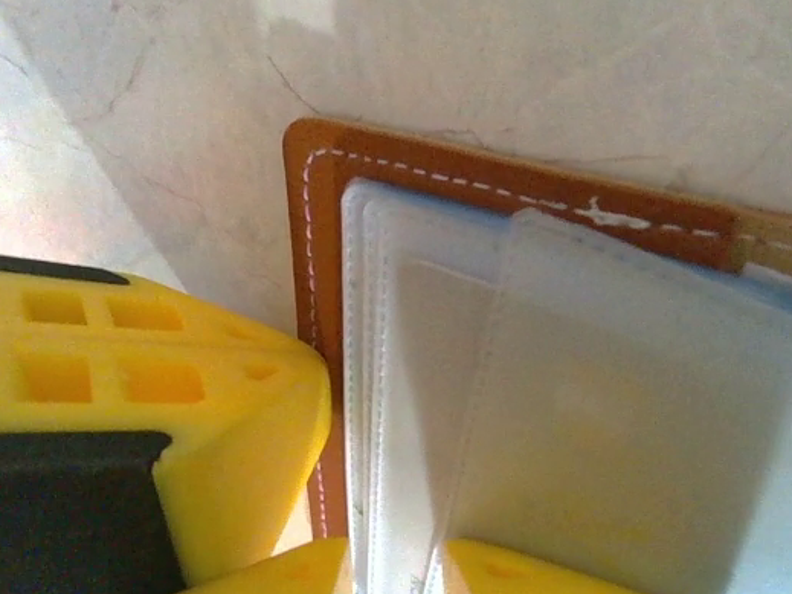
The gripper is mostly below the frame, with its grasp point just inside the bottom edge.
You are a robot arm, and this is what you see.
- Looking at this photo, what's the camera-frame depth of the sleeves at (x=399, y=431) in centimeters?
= 9.7
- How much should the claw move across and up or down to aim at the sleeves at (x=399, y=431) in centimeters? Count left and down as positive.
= (+0.0, -1.6)
